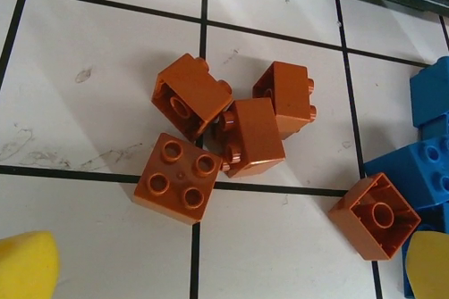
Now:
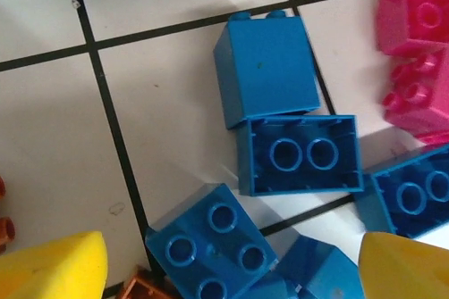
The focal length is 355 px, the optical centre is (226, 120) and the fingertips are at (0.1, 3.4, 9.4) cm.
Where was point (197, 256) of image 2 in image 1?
[440, 161]
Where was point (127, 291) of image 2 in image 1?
[376, 179]
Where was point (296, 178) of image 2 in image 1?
out of view
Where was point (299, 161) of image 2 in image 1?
out of view
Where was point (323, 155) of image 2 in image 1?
out of view
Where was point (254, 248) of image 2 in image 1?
out of view
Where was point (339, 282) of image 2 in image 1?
out of view
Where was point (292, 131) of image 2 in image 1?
out of view
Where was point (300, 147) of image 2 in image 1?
out of view
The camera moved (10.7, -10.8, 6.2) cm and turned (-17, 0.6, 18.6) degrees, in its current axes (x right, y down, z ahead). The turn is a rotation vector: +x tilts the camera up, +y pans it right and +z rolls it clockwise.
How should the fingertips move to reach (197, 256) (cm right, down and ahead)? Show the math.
Match in image 1: (440, 161)
Lens distortion: small
With the camera's turn undone = (440, 161) rotated by (17, -0.6, -18.6) degrees = (428, -16)
Shift in y = -16 − 256 = -272 px
Pixels from centre = -16 − 120 = -136 px
Depth = (focal length × move down − pixels from centre × move ahead) ÷ shift = (355 × (-10.8) − (-136) × 6.2) ÷ (-272) = (-3834 − (-843.2)) ÷ (-272) = -2990.8 ÷ (-272) = 11.0 cm
Right of the camera = (x − centre x) × depth ÷ focal length = (197 − 226) × 11.0 ÷ 355 = -0.9 cm
Down from the camera = (y − centre y) × depth ÷ focal length = (256 − 120) × 11.0 ÷ 355 = 4.2 cm
From the fingertips = (right, down, depth) − fingertips = (-0.9, 4.2, 11.0) − (0.1, 3.4, 9.4) = (-1.0, 0.8, 1.6) cm
If I closed now, would that point be between the fingertips? maybe
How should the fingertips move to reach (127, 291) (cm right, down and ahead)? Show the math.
Match in image 1: (376, 179)
Lens distortion: small
With the camera's turn undone = (376, 179) rotated by (17, -0.6, -18.6) degrees = (368, 24)
Shift in y = 24 − 291 = -267 px
Pixels from centre = 24 − 120 = -96 px
Depth = (focal length × move down − pixels from centre × move ahead) ÷ shift = (355 × (-10.8) − (-96) × 6.2) ÷ (-267) = (-3834 − (-595.2)) ÷ (-267) = -3238.8 ÷ (-267) = 12.1 cm
Right of the camera = (x − centre x) × depth ÷ focal length = (127 − 226) × 12.1 ÷ 355 = -3.4 cm
Down from the camera = (y − centre y) × depth ÷ focal length = (291 − 120) × 12.1 ÷ 355 = 5.8 cm
From the fingertips = (right, down, depth) − fingertips = (-3.4, 5.8, 12.1) − (0.1, 3.4, 9.4) = (-3.5, 2.4, 2.7) cm
If I closed now, would that point be between the fingertips? no
